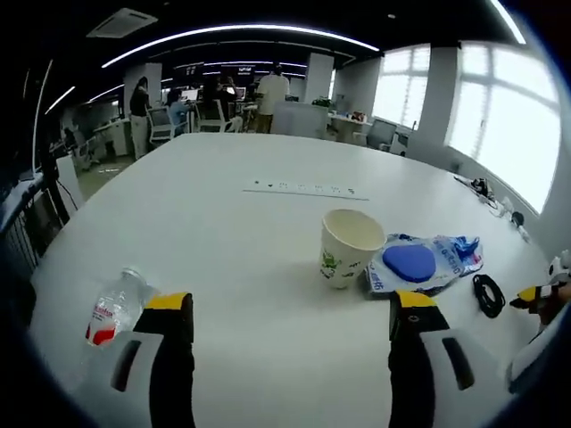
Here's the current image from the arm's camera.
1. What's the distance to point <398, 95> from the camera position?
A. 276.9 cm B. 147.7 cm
A.
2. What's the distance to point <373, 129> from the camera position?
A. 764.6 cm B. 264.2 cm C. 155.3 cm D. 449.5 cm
B.
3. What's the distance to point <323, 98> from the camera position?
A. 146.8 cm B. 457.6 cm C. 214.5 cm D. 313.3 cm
D.
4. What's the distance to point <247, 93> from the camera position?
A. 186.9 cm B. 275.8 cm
B.
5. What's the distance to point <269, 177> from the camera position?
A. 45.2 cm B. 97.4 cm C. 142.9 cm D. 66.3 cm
A.
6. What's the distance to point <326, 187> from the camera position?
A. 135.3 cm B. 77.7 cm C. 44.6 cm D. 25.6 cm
C.
